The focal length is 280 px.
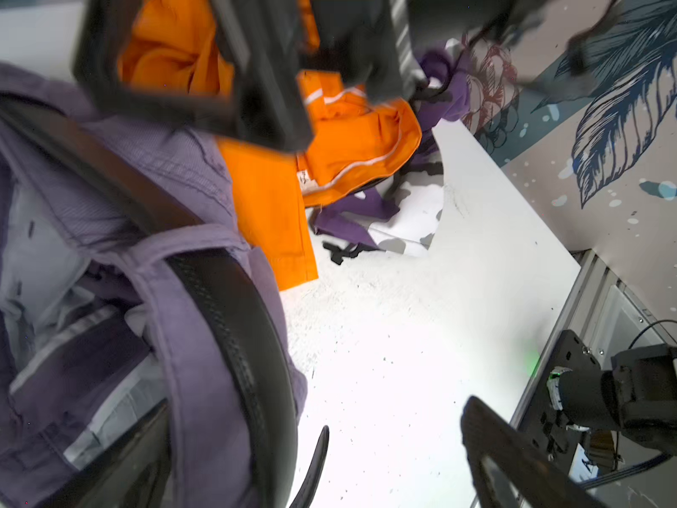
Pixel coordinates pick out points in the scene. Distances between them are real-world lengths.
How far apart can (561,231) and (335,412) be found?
1.927 ft

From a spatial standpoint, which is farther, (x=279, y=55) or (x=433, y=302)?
(x=433, y=302)

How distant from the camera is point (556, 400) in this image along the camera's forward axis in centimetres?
39.2

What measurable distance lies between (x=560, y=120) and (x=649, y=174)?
146 millimetres

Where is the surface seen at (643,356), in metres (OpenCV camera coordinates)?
(0.316, 0.100, 0.323)

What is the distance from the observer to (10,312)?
0.568 feet

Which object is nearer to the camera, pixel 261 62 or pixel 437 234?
pixel 261 62

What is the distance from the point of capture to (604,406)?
13.67 inches

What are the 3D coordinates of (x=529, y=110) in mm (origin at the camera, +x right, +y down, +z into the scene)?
(343, -243, 537)

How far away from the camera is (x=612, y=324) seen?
523 mm

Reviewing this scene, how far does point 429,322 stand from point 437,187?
0.170 meters

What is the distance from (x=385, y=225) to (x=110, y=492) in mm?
325

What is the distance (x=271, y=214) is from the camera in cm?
28.1

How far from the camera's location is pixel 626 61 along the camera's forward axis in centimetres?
42.7

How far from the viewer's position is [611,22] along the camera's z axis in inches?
16.38

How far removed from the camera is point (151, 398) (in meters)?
0.182

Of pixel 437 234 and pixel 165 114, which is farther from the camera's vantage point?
pixel 437 234

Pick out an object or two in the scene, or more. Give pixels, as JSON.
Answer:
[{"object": "belt", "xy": [235, 316]}]
